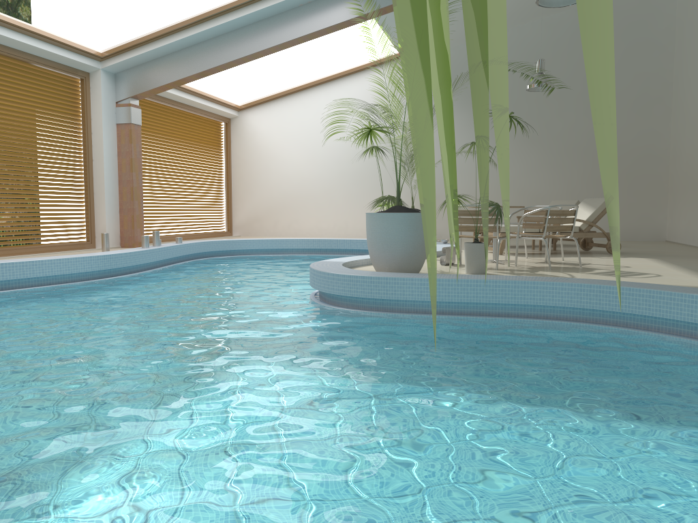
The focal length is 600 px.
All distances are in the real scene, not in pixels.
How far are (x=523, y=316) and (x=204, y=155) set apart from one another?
1117 centimetres

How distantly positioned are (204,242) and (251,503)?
32.9 ft

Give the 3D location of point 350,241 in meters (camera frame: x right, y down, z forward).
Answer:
(0.03, -0.41, 12.39)

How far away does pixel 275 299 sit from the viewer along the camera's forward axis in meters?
6.32

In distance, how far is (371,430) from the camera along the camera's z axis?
8.36ft

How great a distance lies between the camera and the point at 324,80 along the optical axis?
14.6 meters

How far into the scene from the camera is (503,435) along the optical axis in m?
2.49

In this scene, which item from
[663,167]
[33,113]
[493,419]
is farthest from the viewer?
[663,167]

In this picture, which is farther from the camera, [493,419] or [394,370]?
[394,370]

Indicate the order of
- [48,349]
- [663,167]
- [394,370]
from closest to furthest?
[394,370] < [48,349] < [663,167]

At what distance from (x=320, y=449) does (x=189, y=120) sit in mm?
12867

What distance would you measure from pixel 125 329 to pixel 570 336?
3.39 meters

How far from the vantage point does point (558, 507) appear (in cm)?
189

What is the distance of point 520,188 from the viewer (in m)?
13.7

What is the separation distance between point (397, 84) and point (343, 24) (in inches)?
174

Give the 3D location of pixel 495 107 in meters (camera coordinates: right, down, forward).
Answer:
(0.05, -0.06, 0.22)

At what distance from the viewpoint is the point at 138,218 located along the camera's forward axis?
10855 millimetres

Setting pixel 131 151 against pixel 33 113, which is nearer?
pixel 33 113

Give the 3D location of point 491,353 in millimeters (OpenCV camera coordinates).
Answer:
(929, 597, 3934)

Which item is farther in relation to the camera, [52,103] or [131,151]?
[131,151]

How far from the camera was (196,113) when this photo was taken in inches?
544

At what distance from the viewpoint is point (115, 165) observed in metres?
10.7

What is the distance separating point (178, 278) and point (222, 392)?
5486 mm
